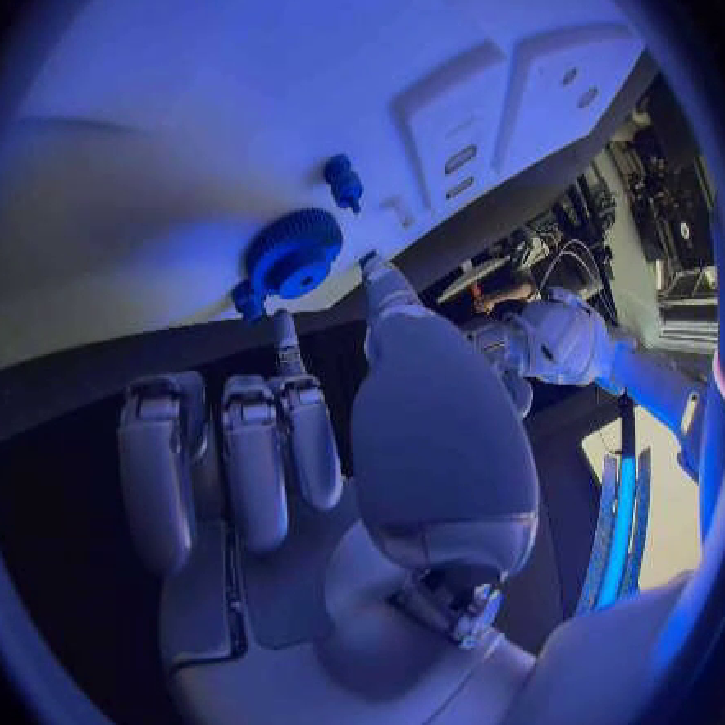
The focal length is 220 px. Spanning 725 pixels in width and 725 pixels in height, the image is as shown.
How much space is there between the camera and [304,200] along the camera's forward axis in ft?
0.313

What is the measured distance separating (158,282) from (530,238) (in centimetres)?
148.9

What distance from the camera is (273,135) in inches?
2.22

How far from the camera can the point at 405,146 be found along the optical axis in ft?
0.298

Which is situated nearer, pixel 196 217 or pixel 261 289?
pixel 196 217

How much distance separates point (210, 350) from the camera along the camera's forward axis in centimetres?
20.6

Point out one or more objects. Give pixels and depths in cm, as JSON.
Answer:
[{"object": "blue gear", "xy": [296, 253], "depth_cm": 10.9}, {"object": "small blue peg", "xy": [343, 177], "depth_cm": 8.2}]

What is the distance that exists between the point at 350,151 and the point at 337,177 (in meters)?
0.012

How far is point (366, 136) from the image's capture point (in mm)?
77

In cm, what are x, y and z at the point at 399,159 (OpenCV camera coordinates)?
(2.1, -8.7, 9.9)

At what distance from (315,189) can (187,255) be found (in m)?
0.067

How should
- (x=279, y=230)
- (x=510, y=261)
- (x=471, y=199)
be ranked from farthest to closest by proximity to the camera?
(x=510, y=261), (x=471, y=199), (x=279, y=230)

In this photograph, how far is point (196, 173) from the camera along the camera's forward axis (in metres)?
0.050

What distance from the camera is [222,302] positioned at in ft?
0.430

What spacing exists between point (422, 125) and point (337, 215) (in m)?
0.065

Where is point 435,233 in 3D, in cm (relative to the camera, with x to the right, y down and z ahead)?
(8.9, -12.3, 24.1)

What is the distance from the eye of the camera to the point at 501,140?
0.102 meters

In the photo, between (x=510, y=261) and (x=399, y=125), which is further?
(x=510, y=261)
